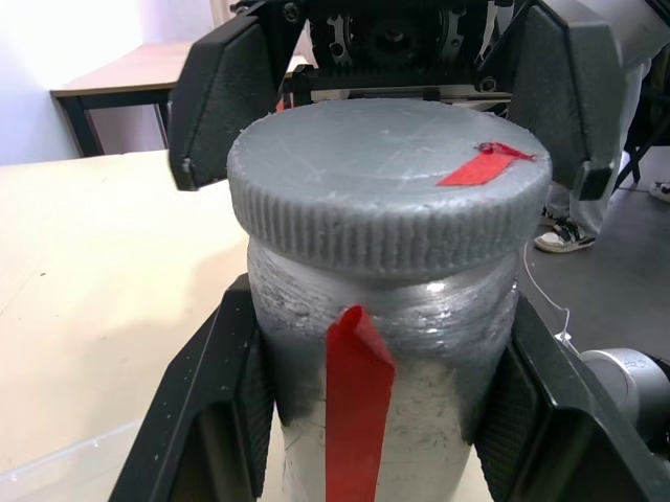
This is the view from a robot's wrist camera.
Let me know the depth of the jar at (387, 396). Report lengths in cm. Roughly is fine.
Answer:
The camera depth at the jar at (387, 396) is 6 cm.
Let me know the depth of the point at (638, 426). Report lengths in cm. Roughly is fine.
Answer:
The camera depth at the point at (638, 426) is 33 cm.
Let me know the depth of the point at (286, 234). Report lengths in cm. Roughly is fine.
Answer:
The camera depth at the point at (286, 234) is 6 cm.
Let me know the depth of the point at (91, 103). Report lengths in cm. Roughly is fine.
Answer:
The camera depth at the point at (91, 103) is 97 cm.
Let me know the depth of the point at (263, 84). Report lengths in cm. Roughly is fine.
Answer:
The camera depth at the point at (263, 84) is 10 cm.
Let me know the depth of the point at (229, 99). Report lengths in cm. Roughly is fine.
Answer:
The camera depth at the point at (229, 99) is 8 cm.
